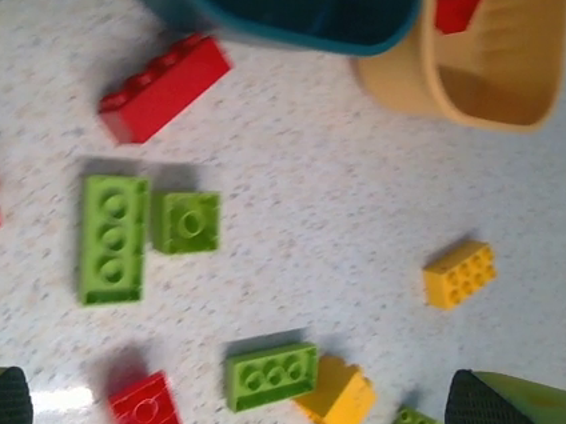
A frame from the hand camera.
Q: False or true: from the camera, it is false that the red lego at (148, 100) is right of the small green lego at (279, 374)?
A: True.
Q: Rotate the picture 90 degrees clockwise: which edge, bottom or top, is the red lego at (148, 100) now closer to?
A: Top.
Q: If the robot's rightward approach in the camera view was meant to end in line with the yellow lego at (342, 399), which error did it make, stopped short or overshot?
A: Stopped short.
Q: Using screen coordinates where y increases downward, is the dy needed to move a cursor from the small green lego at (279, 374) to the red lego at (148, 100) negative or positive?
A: Negative.
